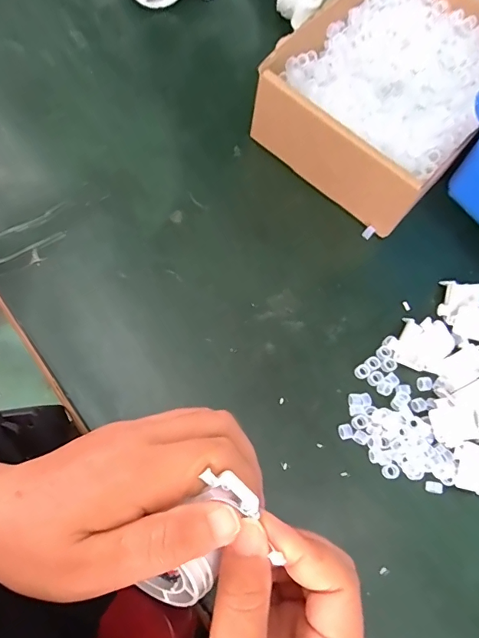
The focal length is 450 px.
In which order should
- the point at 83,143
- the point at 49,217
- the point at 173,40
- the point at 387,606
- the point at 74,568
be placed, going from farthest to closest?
the point at 173,40, the point at 83,143, the point at 49,217, the point at 387,606, the point at 74,568

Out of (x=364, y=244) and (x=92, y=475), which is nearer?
(x=92, y=475)

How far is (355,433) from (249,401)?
0.069m

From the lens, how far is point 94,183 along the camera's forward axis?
1.076ft

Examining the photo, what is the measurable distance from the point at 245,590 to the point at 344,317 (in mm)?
197

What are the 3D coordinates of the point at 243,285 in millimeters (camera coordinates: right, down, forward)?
(2, -21, 311)

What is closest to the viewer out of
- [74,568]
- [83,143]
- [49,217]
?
[74,568]

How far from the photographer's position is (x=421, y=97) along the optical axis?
362mm

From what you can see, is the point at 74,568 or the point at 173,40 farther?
the point at 173,40

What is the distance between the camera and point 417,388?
0.294 meters

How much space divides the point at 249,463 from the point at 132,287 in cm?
15.3

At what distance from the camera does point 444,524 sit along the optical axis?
26.0cm

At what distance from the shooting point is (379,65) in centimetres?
36.7

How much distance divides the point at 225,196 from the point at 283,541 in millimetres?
247

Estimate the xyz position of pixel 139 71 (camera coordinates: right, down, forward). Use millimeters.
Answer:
(-80, -192, 378)

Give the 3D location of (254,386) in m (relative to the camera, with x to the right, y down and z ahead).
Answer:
(0.009, 0.044, 0.283)

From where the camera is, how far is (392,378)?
293 mm

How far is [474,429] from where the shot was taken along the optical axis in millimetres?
278

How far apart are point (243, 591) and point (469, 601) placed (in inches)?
6.56

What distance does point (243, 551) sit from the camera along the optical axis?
0.172 metres

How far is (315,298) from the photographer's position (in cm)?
31.7

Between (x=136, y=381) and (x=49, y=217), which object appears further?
(x=49, y=217)

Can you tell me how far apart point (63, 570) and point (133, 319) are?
0.551ft
